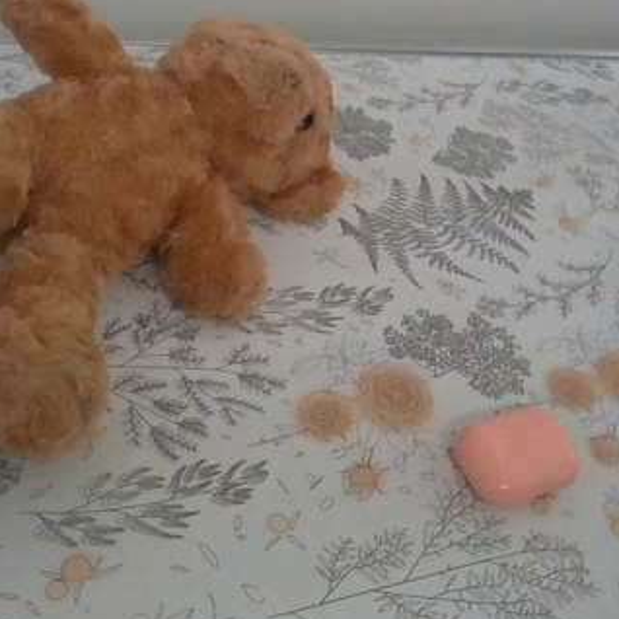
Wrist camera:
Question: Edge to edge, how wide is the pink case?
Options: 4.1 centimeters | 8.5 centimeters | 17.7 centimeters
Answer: 4.1 centimeters

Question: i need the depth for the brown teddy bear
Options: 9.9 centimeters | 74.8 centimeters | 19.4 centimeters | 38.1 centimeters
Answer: 38.1 centimeters

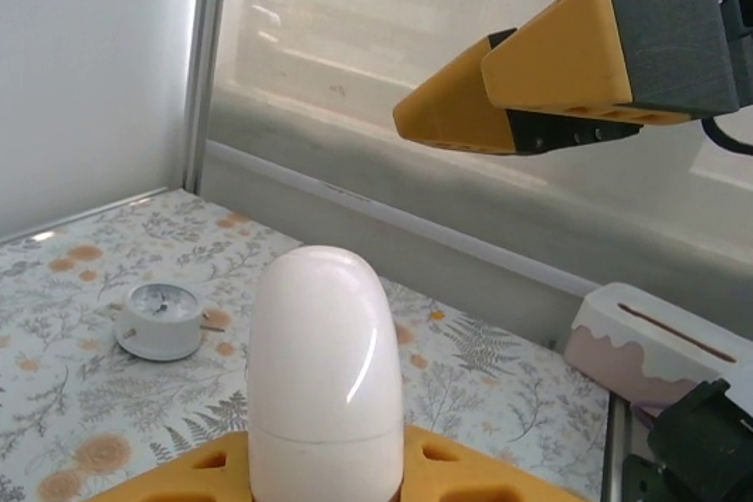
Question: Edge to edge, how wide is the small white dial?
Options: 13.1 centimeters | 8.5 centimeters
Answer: 8.5 centimeters

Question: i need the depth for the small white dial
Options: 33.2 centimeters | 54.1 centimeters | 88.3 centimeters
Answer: 54.1 centimeters

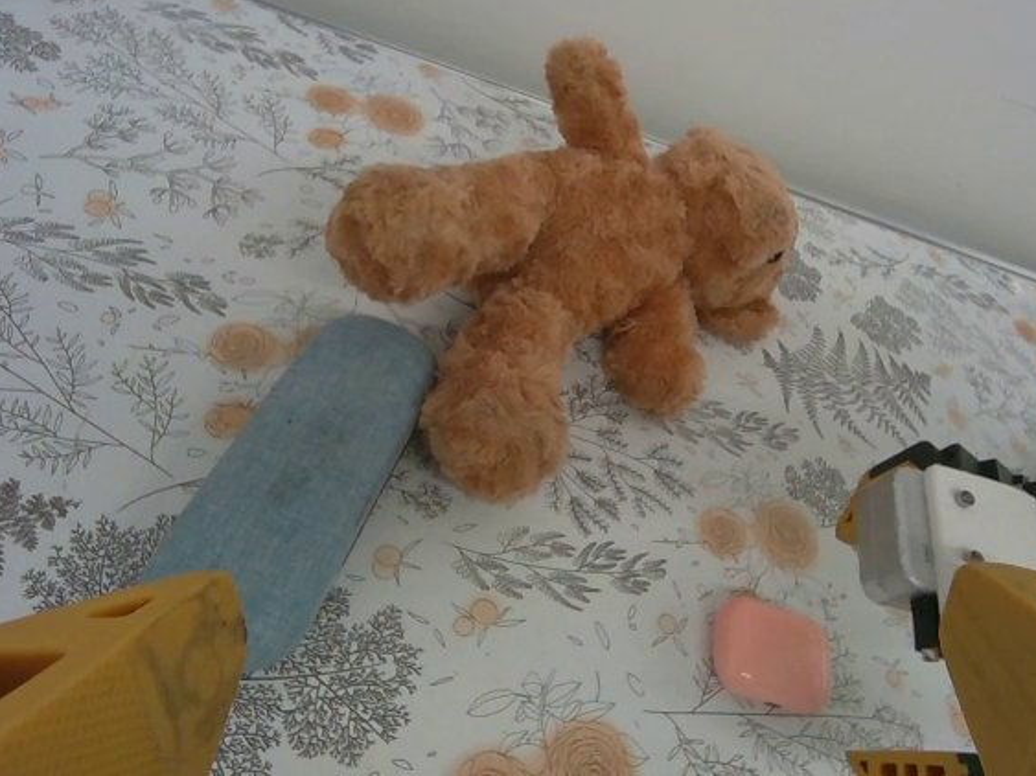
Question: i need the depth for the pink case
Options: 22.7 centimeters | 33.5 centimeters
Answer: 33.5 centimeters

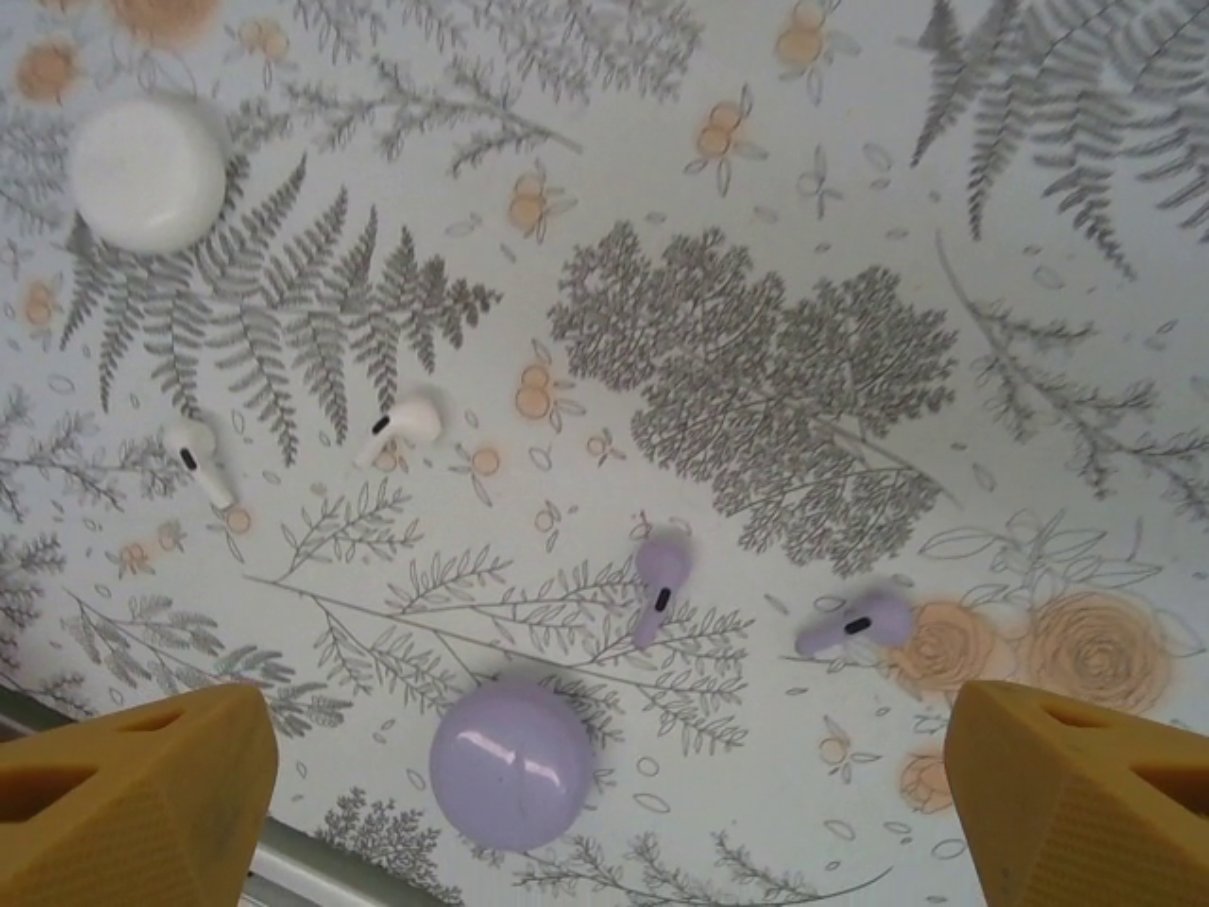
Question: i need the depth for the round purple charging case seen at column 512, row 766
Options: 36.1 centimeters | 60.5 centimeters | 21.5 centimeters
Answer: 21.5 centimeters

